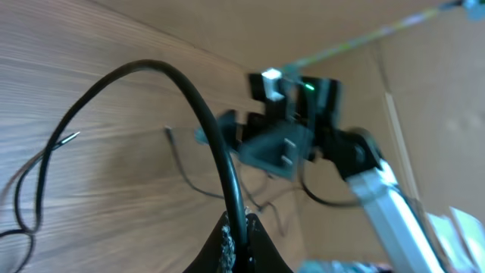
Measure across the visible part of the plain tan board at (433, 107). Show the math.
Physical span ~ 64.3 cm
Endpoints: (433, 20), (433, 213)
Apparent span = 213 - 20 = 193 px
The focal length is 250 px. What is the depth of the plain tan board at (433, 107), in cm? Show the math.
Depth = focal length * physical span / apparent span = 250 * 64.3 / 193 = 83.3 cm
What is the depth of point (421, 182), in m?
0.83
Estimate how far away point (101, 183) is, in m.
0.43
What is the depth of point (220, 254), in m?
0.06
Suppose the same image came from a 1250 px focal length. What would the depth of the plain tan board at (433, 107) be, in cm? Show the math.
Depth = focal length * physical span / apparent span = 1250 * 64.3 / 193 = 416.5 cm
